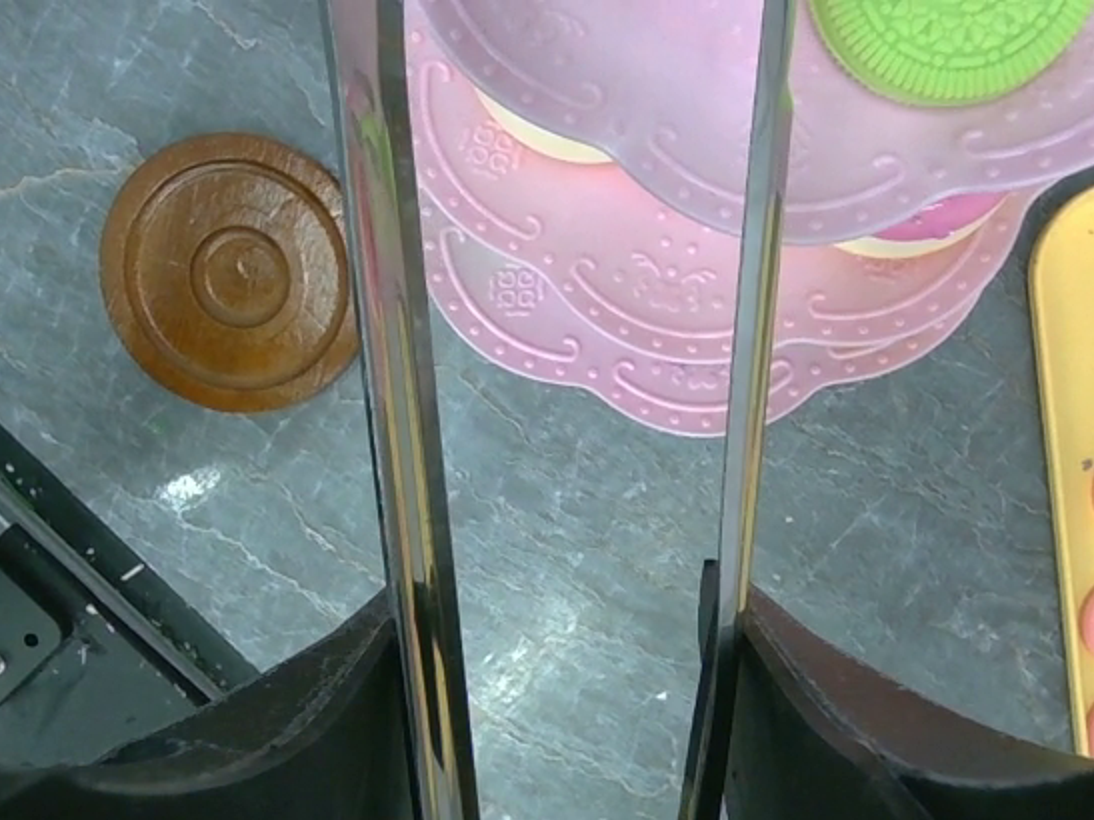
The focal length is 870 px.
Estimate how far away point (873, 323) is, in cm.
23.6
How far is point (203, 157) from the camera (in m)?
0.33
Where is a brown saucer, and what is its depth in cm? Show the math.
Position in the image: (223, 231)
Endpoints: (208, 135), (242, 410)
Apparent size = √((242 - 208)² + (410 - 135)²) = 277 px
Real size ≈ 10.8 cm
Depth = focal length · real size / apparent size = 870 · 10.8 / 277 = 33.9 cm
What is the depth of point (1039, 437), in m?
0.36
